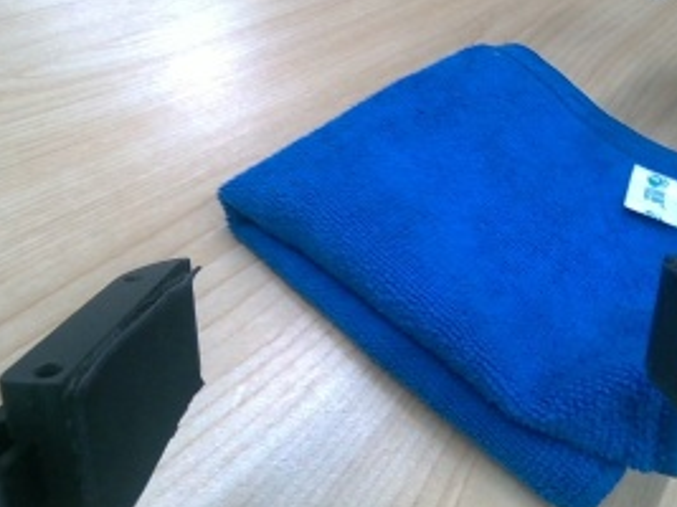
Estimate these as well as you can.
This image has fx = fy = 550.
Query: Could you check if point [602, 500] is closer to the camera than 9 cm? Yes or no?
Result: no
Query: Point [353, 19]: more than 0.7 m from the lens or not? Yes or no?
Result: no
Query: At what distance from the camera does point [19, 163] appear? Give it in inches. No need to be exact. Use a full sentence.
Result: From where the picture was taken, point [19, 163] is about 8 in away.
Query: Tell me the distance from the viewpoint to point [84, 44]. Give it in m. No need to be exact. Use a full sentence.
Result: In camera coordinates, point [84, 44] has a depth of 0.24 m.
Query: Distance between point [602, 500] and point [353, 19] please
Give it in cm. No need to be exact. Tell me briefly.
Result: Straight-line distance, point [602, 500] to point [353, 19]: 24 cm.
